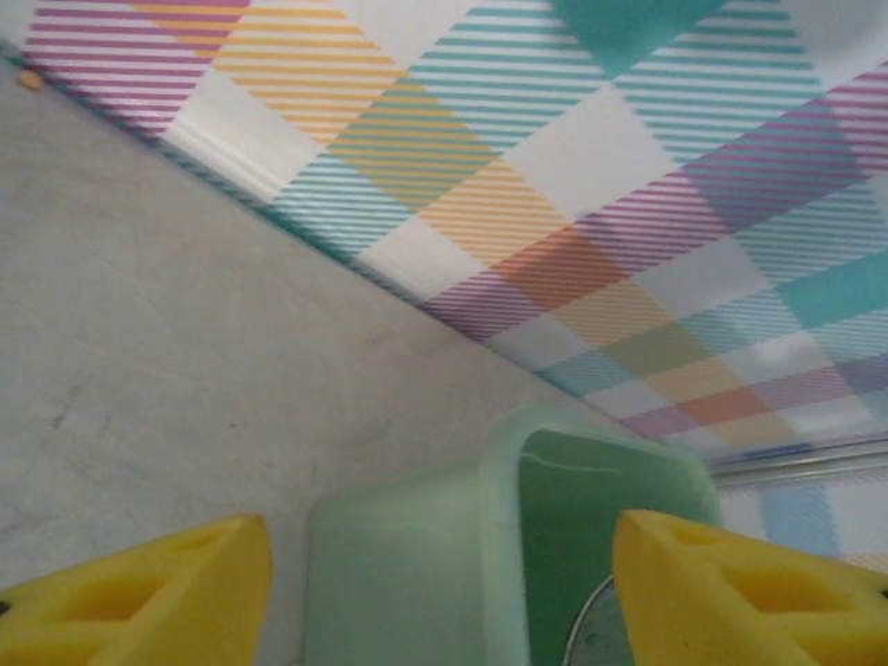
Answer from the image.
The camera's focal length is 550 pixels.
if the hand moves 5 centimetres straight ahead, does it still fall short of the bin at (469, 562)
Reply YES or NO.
YES

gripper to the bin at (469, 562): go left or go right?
right

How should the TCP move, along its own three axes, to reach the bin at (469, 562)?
1.5 centimetres to the right, 12.9 centimetres down, 10.8 centimetres forward

